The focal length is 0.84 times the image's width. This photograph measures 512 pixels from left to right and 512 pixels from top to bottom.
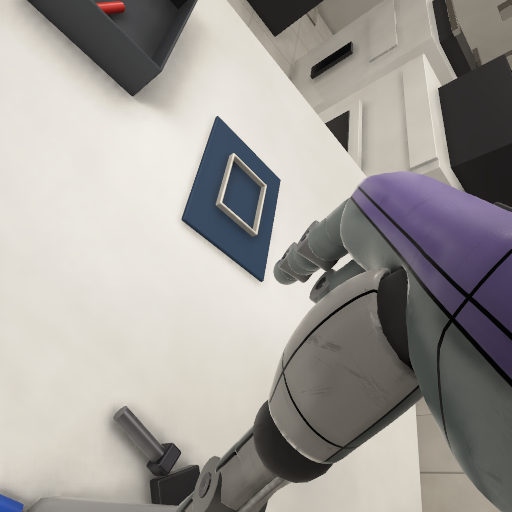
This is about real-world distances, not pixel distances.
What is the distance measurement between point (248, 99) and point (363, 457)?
1.562ft

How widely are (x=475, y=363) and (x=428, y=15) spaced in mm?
2478

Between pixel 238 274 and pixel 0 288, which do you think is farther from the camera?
pixel 238 274

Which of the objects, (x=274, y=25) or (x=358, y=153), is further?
(x=274, y=25)

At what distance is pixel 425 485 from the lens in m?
2.249

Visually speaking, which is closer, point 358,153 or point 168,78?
point 168,78

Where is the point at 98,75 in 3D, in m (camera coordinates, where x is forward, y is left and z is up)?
(0.385, 0.140, 0.160)

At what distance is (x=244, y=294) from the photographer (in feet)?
1.474

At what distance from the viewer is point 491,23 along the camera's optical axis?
3398 millimetres

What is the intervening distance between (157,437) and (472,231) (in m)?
0.305

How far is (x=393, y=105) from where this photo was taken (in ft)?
4.917

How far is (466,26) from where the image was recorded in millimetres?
3443

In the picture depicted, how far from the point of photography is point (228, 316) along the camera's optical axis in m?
0.421

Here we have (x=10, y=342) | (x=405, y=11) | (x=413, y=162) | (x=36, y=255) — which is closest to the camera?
(x=10, y=342)

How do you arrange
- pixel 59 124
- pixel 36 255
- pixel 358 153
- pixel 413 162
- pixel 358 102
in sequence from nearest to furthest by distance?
pixel 36 255 → pixel 59 124 → pixel 413 162 → pixel 358 153 → pixel 358 102

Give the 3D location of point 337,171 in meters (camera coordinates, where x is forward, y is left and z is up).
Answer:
(0.726, -0.136, 0.141)

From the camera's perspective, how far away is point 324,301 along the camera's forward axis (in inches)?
3.85

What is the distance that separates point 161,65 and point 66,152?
11.9 cm

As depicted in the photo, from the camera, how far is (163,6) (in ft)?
1.581

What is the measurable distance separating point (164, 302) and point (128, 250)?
0.053m

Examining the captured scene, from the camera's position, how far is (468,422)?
6.4cm

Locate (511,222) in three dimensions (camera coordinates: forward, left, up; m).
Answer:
(0.076, -0.045, 0.006)
